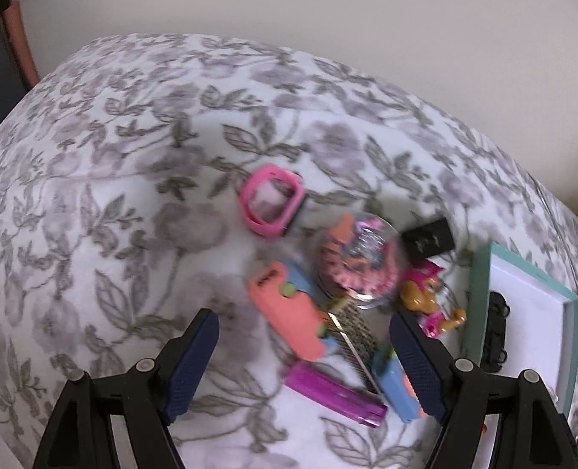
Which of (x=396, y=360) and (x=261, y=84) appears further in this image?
(x=261, y=84)

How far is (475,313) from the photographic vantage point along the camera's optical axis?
0.179 m

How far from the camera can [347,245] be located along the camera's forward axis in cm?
18.1

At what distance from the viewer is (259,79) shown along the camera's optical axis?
0.298m

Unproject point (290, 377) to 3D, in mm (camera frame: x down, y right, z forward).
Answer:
(95, 0, 156)

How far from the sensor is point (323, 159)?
24.6 centimetres

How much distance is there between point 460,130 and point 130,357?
1.543 feet

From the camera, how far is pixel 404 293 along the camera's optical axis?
172mm

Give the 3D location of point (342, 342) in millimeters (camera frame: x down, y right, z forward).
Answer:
(69, 34, 155)

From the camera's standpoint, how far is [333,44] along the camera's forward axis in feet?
1.041

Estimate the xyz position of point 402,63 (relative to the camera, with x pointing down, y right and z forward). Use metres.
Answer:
(-0.253, 0.161, 0.297)

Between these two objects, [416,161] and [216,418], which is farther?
[416,161]

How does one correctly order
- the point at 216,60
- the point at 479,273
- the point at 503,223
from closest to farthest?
the point at 479,273 → the point at 503,223 → the point at 216,60

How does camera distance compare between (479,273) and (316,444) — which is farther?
(479,273)

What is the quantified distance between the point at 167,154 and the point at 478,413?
0.286 meters

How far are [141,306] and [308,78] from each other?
0.327m

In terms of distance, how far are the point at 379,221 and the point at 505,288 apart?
174 mm

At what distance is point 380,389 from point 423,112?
346 mm

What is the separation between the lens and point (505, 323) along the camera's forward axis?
0.163 metres

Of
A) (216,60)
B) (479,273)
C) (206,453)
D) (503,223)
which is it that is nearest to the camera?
(206,453)

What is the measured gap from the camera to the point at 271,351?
6.75 inches

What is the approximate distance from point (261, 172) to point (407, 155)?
164mm

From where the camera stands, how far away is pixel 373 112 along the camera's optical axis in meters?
0.288
